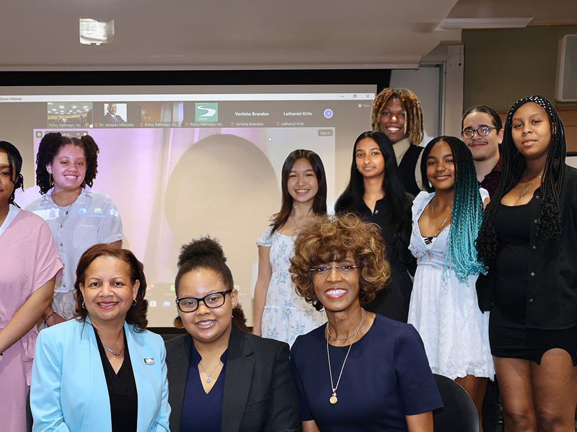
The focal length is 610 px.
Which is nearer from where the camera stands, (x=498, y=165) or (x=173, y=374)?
(x=173, y=374)

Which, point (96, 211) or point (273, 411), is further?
point (96, 211)

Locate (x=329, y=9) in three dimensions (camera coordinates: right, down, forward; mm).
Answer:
(262, -1375, 4121)

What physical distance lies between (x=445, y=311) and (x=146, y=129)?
2968 mm

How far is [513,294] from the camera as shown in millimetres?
2375

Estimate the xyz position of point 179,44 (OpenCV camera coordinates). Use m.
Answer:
(-0.79, -1.25, 4.38)

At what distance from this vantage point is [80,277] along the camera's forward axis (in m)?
1.91

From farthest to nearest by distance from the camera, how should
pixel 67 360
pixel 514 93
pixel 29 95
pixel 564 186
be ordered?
pixel 514 93
pixel 29 95
pixel 564 186
pixel 67 360

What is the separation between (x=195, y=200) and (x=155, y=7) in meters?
1.51

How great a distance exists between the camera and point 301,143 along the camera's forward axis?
15.9 ft

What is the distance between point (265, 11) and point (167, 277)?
2.12 metres

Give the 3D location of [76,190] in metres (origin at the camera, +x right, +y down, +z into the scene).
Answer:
(-1.19, -0.14, 3.32)

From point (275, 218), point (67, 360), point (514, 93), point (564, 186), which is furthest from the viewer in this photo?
point (514, 93)

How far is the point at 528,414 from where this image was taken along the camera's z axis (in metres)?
2.40

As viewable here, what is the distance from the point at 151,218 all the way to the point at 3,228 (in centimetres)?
236

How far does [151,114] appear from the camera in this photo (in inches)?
184

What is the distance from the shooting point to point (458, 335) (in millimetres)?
2500

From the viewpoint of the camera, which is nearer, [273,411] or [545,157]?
[273,411]

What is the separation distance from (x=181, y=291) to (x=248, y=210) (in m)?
2.98

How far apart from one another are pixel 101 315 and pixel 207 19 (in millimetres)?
2840

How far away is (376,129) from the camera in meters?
3.66

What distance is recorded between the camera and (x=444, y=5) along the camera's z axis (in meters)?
4.15

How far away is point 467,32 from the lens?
526 cm
